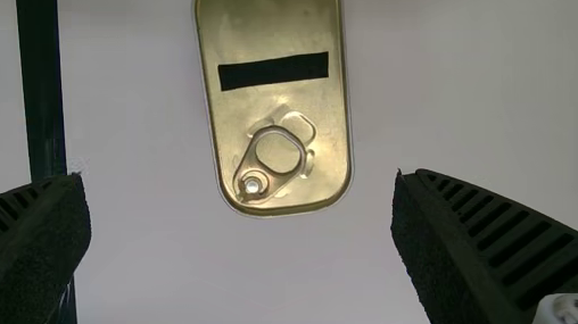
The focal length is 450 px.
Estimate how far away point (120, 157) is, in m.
0.226
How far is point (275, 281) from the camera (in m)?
0.249
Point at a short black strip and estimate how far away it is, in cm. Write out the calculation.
Location: (274, 71)
Edges: (220, 78), (328, 64)
Size in the image = √((328 - 220)² + (78 - 64)²) = 109 px
Actual size ≈ 4.3 cm
Depth = focal length × actual size / size in the image = 450 × 4.3 / 109 = 17.8 cm
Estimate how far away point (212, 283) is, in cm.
24.8
